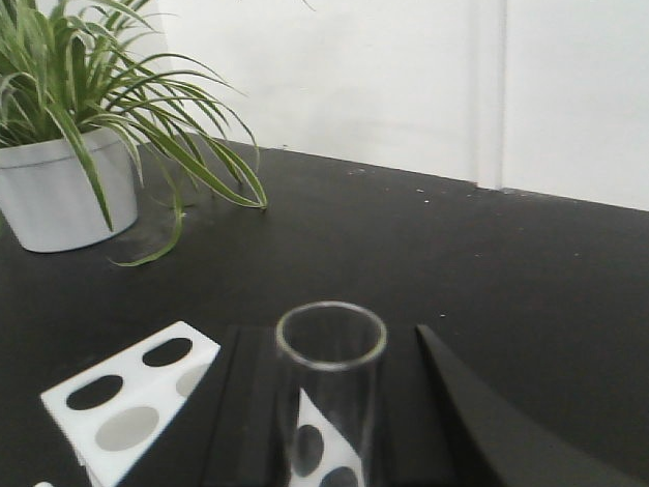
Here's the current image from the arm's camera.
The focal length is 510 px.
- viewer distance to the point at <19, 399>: 14.5 in
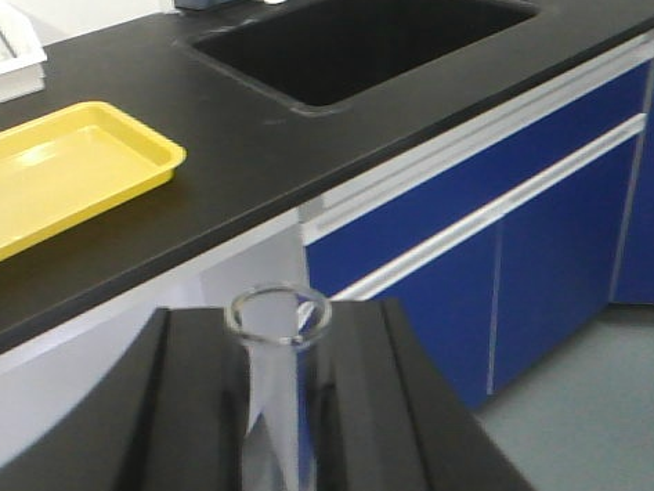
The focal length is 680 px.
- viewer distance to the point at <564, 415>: 56.9 in
